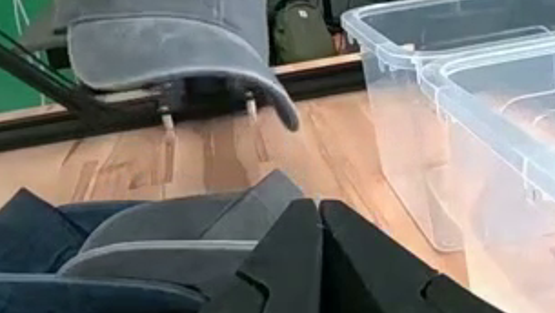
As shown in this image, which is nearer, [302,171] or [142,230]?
[142,230]

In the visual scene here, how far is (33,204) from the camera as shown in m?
0.453

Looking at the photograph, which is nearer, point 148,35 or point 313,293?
point 313,293

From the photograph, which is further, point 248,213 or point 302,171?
point 302,171

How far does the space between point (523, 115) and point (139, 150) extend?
1.449 ft

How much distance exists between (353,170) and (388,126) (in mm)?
103

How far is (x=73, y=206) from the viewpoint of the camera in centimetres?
46.3

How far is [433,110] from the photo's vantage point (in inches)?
13.91

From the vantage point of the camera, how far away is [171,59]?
1.205ft

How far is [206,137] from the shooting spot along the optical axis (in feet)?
2.290

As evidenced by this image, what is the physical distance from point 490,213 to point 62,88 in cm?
56.3

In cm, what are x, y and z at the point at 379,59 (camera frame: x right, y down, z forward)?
(7.7, -7.4, 44.5)

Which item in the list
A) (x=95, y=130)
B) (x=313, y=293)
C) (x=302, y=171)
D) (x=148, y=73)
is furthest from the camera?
(x=95, y=130)

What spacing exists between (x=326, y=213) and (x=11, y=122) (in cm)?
78.3

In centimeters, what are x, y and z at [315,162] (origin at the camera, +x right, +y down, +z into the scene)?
(3.8, 0.6, 59.2)

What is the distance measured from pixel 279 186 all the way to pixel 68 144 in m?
0.390

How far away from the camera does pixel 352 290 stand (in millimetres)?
81

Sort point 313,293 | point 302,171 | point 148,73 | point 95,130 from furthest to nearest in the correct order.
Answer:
point 95,130 > point 302,171 > point 148,73 > point 313,293

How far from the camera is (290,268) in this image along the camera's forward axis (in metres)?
0.077

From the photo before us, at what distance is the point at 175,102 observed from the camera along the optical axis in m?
0.771

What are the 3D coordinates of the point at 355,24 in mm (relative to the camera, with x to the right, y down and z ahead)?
(63, -107, 477)

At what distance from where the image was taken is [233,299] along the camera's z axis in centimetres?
6.8
